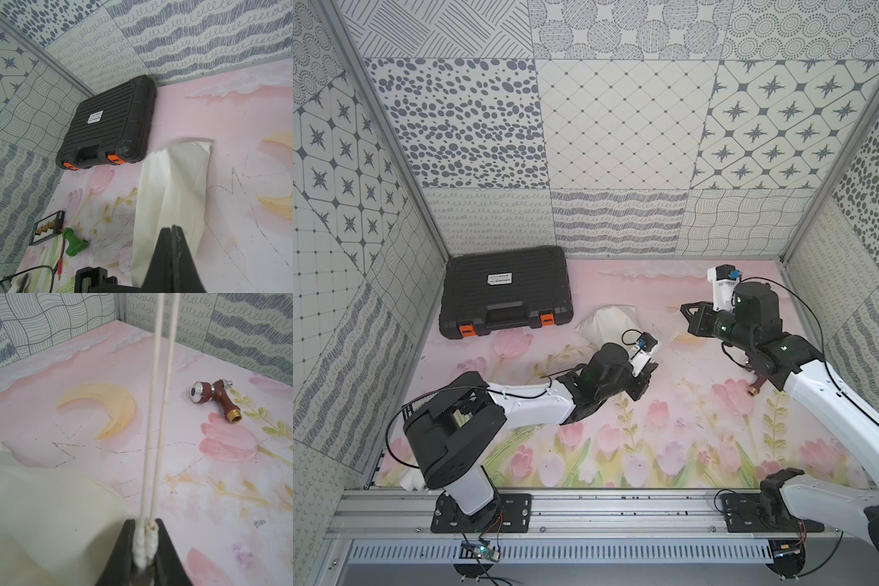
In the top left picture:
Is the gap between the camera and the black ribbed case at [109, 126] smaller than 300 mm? nope
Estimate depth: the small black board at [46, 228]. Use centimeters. about 60.4 cm
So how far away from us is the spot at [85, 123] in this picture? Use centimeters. about 62.9 cm
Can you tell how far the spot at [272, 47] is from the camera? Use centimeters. about 37.0 cm
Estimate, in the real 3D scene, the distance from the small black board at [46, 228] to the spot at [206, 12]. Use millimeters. about 760 mm
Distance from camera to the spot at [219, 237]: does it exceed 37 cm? nope
